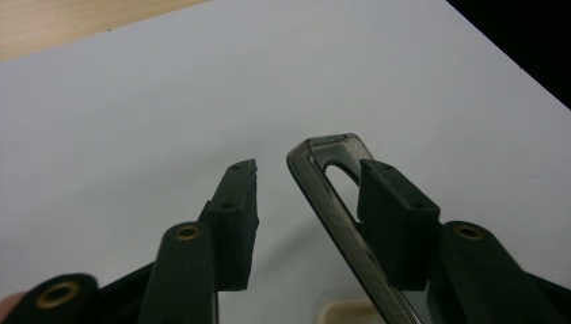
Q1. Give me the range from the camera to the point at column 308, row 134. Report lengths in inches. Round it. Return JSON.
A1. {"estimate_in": 10}

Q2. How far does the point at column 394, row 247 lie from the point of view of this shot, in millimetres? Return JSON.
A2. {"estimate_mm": 75}

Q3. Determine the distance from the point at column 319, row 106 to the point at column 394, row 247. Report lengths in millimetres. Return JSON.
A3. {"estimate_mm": 213}

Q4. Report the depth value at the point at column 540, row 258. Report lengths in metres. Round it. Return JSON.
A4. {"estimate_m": 0.26}

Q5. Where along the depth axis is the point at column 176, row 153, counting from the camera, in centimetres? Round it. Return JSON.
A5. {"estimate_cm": 23}

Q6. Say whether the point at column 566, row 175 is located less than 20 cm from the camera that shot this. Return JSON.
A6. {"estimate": false}

